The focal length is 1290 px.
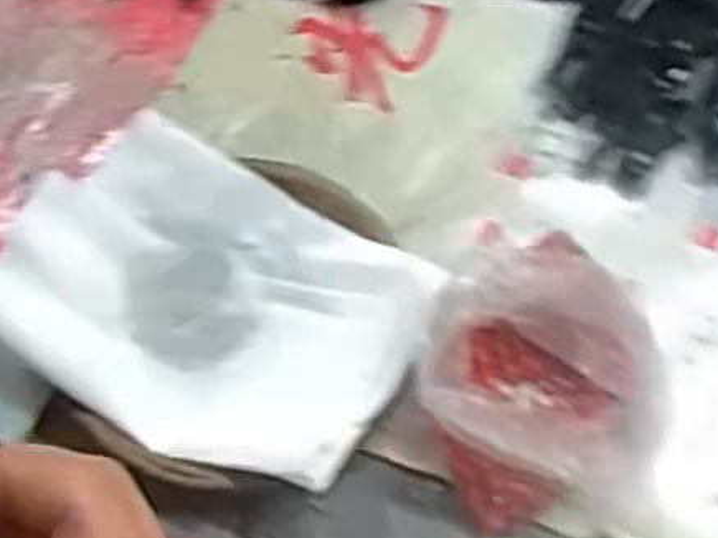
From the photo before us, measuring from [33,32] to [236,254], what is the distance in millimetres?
130

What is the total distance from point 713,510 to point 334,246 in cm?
14.5

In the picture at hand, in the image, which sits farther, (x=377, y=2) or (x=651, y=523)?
(x=377, y=2)

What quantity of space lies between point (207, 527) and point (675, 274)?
17.5 cm

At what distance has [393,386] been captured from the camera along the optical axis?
394 millimetres

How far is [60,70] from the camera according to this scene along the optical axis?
48.0 cm

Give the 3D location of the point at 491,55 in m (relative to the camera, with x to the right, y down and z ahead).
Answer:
(0.049, -0.079, 0.475)

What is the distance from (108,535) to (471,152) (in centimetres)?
22.0

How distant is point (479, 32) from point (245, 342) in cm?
15.1

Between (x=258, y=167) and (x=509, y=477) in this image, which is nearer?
(x=509, y=477)

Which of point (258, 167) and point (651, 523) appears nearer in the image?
point (651, 523)

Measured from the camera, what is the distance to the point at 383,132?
0.46 meters

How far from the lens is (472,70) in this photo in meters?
0.47

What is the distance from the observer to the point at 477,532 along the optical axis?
39.7 cm

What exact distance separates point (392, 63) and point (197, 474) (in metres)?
0.17

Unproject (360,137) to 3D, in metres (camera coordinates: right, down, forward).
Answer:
(0.001, -0.047, 0.463)

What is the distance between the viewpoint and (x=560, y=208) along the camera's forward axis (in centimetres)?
44.4

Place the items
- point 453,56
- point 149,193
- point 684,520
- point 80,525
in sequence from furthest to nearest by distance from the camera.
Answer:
point 453,56, point 149,193, point 684,520, point 80,525

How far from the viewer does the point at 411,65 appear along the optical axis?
1.554 feet

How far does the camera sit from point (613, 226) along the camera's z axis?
1.443 feet

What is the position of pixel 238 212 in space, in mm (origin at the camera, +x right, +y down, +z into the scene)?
(-40, -19, 433)

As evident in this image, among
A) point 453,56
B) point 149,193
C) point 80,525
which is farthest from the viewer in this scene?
point 453,56

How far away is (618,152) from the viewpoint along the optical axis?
447mm
